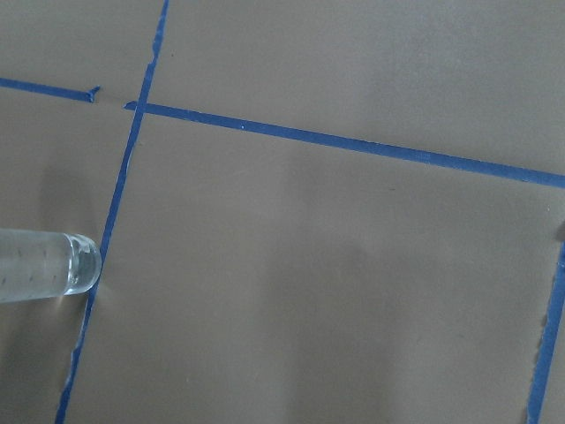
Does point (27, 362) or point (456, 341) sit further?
point (27, 362)

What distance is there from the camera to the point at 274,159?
14.93 inches

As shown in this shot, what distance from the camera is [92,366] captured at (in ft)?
1.325

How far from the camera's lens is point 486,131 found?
340mm

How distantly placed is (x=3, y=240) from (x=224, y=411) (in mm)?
234

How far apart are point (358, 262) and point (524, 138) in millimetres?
169

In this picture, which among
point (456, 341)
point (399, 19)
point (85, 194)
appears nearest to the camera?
point (456, 341)

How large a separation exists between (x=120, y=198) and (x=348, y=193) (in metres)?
0.228

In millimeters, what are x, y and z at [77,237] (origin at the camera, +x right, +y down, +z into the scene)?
(-202, 26, 401)

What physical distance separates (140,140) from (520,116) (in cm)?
34.8

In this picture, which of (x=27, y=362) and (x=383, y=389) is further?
(x=27, y=362)

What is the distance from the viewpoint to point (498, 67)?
0.342 meters

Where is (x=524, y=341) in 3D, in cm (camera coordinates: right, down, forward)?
(19.0, 10.3, 32.0)

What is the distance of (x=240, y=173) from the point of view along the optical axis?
38.6 centimetres

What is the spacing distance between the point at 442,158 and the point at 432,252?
0.261 feet

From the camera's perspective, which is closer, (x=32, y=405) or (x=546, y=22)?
(x=546, y=22)

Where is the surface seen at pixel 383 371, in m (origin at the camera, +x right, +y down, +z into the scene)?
(0.084, 0.135, 0.342)

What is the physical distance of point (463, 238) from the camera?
337mm

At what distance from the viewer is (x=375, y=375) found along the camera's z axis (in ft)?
1.127

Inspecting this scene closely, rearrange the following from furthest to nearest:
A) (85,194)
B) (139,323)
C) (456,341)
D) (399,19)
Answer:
1. (85,194)
2. (139,323)
3. (399,19)
4. (456,341)

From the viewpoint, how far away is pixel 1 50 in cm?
46.7

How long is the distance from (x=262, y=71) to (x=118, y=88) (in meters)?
0.156

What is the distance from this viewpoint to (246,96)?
0.391 metres
